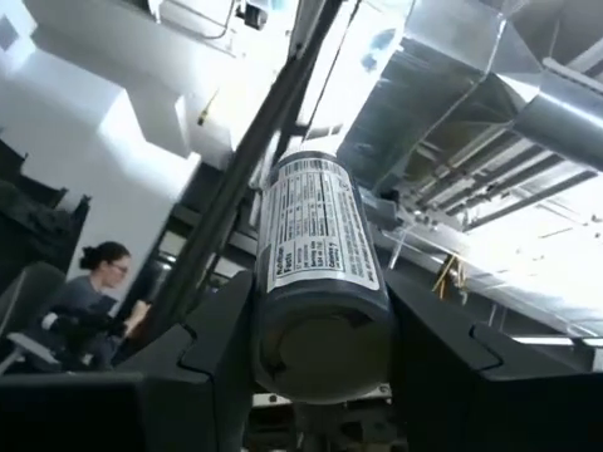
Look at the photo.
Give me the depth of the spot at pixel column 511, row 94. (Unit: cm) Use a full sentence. From the lens, the spot at pixel column 511, row 94 is about 143.7 cm away.
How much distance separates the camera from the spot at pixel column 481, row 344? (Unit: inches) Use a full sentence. The estimated depth of the spot at pixel column 481, row 344 from the camera is 2.7 in.
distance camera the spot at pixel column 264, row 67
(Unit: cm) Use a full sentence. From the viewpoint of this photo, the spot at pixel column 264, row 67 is 229.5 cm away.
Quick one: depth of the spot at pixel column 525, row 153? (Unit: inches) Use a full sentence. From where the picture was taken, the spot at pixel column 525, row 153 is about 72.9 in away.
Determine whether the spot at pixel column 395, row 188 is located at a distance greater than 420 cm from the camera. no
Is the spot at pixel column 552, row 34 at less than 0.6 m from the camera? no
